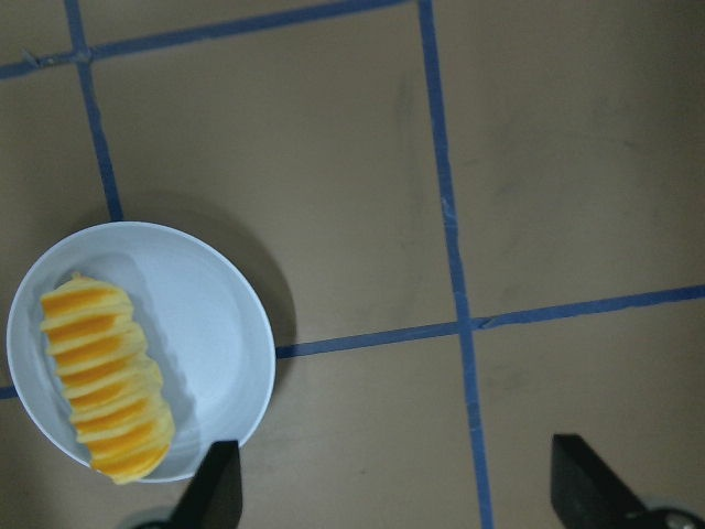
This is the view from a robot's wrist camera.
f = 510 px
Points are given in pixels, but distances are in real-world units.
Based on this photo, what's the distance between point (485,172) and point (461,18)?
105 millimeters.

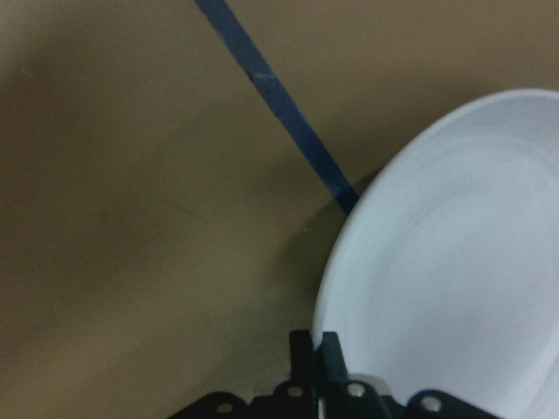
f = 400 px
Based on this photo, what's the distance between point (401,332) and point (327,95)?
129 millimeters.

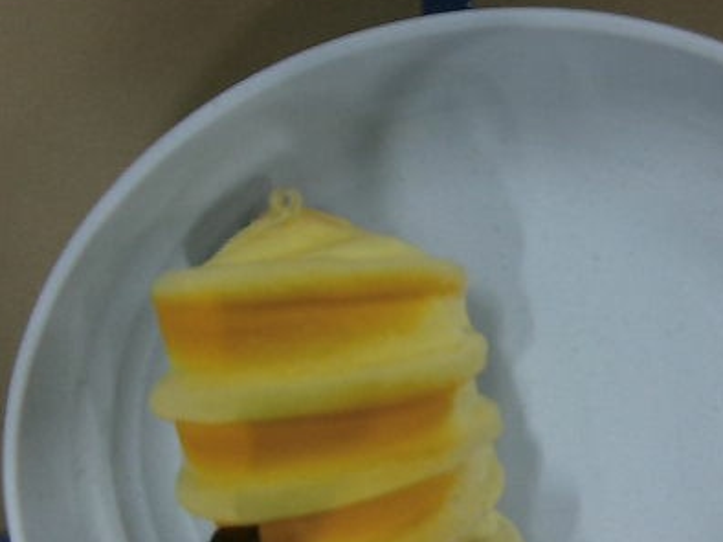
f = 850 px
Based on this photo, what's the distance between point (514,254) and point (63,485)?
104 millimeters.

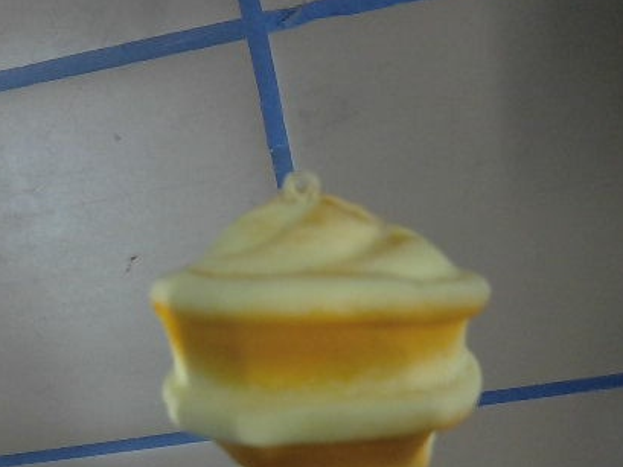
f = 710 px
Based on this photo, what's the distance between point (89,67) and point (284,452)?
277 millimeters.

